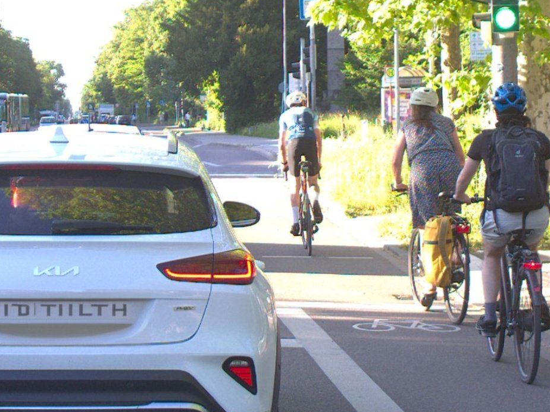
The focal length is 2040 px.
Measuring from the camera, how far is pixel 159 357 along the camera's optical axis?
7.54 m

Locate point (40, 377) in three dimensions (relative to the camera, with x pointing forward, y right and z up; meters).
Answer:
(7.44, -0.86, -0.63)

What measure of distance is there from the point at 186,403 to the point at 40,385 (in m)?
0.56

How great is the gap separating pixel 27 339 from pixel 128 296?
41cm

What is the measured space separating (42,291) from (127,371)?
0.43 m

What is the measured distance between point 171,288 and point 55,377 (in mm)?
545

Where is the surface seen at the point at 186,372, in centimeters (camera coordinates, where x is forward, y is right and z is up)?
(752, -33, -61)

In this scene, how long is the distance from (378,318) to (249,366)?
851 cm

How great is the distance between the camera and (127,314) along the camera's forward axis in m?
7.50

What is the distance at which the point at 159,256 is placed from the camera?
300 inches

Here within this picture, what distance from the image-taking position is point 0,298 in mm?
7511

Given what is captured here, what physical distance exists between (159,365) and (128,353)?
5.0 inches

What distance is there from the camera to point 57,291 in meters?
7.53

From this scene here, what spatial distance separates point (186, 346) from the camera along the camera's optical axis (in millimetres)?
7601

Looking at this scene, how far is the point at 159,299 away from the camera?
24.8ft

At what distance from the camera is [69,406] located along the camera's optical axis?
745 centimetres

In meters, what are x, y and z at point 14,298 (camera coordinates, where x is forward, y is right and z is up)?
(7.48, -0.96, -0.34)

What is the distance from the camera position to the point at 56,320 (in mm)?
7509
